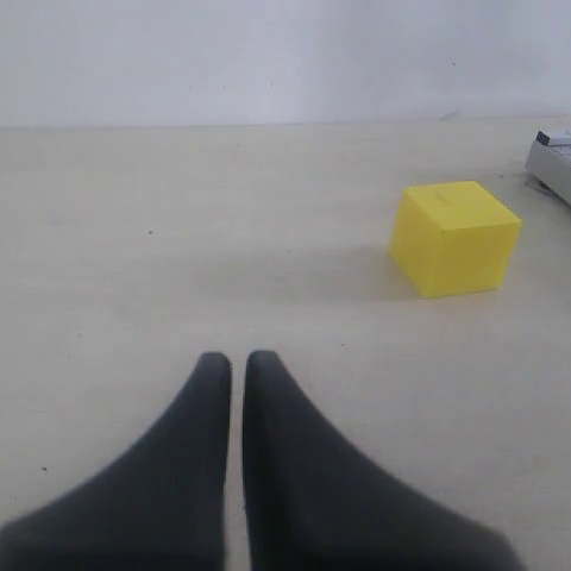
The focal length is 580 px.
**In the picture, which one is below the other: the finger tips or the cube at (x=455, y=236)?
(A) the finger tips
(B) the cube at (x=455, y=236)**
A

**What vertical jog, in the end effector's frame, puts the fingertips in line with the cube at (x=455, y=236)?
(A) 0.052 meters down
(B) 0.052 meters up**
A

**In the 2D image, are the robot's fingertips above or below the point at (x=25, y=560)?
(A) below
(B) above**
B

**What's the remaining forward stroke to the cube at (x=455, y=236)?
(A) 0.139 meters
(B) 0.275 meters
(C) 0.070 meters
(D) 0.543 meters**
B

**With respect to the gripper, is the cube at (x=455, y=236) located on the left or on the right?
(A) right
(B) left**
A

